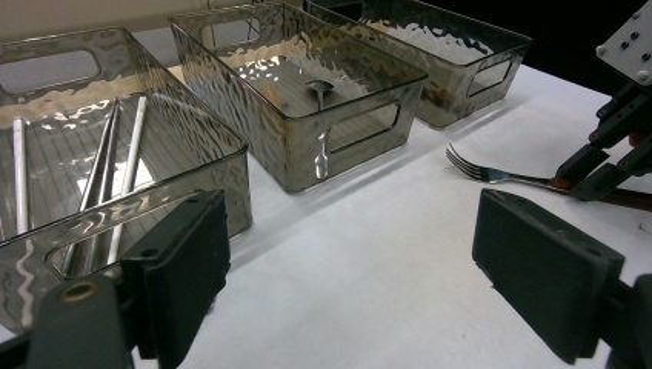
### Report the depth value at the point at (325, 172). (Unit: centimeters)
29.3 cm

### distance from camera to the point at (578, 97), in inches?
18.3 in

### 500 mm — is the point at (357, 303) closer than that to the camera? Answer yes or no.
Yes

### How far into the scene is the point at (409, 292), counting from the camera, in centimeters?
22.7 cm

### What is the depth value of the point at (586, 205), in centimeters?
30.2 cm

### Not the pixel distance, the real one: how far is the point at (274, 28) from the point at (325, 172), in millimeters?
276 mm

